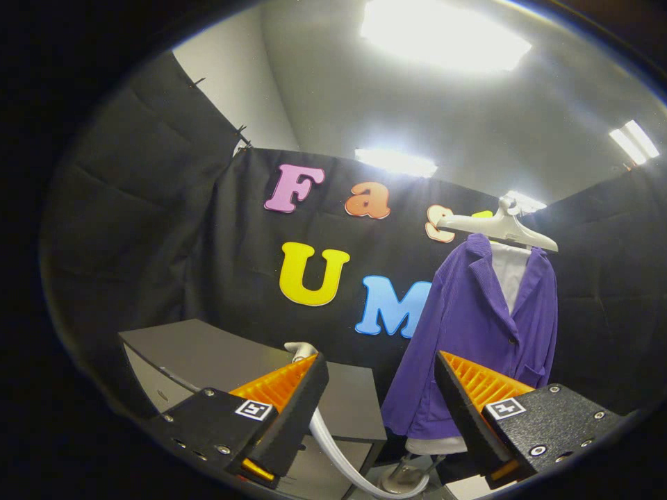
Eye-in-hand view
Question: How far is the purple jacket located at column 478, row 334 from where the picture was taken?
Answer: 0.39 meters.

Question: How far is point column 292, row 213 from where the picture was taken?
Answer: 1.08 meters.

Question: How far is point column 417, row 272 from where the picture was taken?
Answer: 1.00 meters.

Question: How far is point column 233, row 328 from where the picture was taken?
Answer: 0.91 meters.

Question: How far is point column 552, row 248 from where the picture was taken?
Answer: 0.44 meters.

